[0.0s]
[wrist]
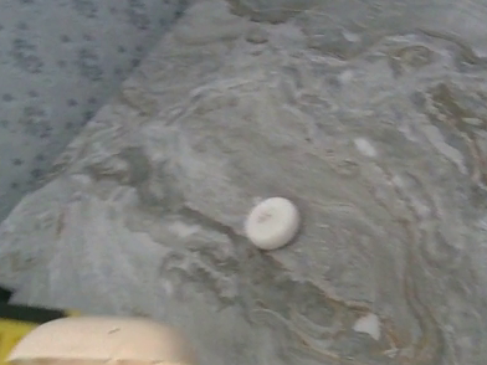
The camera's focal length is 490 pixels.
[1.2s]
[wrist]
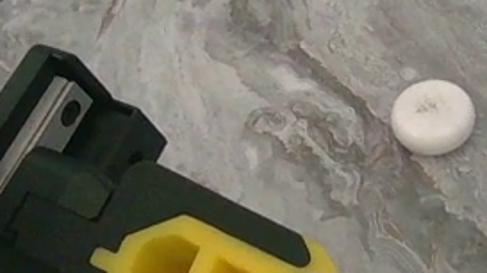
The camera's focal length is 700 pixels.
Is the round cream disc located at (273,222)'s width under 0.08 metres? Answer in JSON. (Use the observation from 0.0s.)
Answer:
{"estimate": true}
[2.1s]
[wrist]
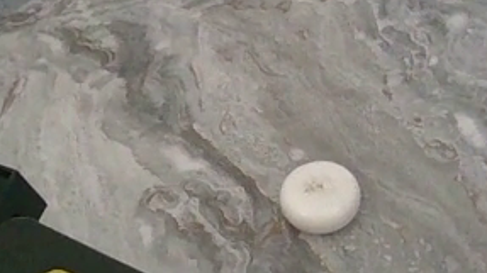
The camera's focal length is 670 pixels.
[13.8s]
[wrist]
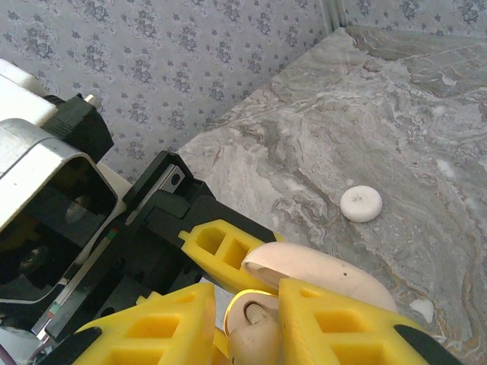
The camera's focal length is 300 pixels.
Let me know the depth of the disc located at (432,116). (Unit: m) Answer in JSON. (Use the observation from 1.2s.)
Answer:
{"estimate_m": 0.408}
